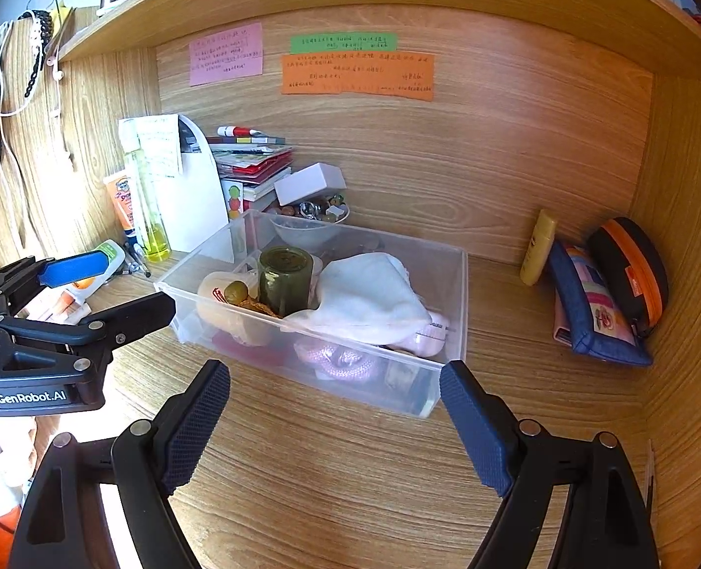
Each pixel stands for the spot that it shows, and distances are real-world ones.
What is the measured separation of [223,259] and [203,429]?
0.27m

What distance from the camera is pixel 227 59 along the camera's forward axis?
348 millimetres

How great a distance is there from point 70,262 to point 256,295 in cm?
15.0

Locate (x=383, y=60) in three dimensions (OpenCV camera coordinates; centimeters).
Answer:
(4.6, -28.2, 30.9)

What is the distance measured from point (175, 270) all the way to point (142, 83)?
403 mm

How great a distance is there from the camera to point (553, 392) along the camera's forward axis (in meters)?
0.24

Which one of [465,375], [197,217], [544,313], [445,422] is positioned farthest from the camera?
[197,217]

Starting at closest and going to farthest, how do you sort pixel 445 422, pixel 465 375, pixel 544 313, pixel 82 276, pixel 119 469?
1. pixel 119 469
2. pixel 465 375
3. pixel 82 276
4. pixel 445 422
5. pixel 544 313

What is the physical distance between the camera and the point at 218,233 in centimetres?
30.3

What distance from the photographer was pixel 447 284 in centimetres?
32.4

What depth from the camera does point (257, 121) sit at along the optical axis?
0.40m

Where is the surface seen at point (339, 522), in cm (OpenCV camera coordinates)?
(-0.5, 15.8, 15.8)

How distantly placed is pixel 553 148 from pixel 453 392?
1.224 ft

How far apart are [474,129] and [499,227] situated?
14.1 cm

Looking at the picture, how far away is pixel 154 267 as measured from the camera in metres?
0.39

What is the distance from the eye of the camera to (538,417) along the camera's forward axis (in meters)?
0.22

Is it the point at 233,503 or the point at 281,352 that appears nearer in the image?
the point at 233,503

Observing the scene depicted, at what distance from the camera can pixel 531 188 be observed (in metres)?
0.35

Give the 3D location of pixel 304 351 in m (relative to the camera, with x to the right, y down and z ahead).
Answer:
(-0.033, 0.049, 0.216)

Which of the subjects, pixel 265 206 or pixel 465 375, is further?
pixel 265 206

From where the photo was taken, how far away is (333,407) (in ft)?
0.77

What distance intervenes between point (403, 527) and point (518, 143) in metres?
0.42

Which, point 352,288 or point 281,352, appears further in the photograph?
point 281,352
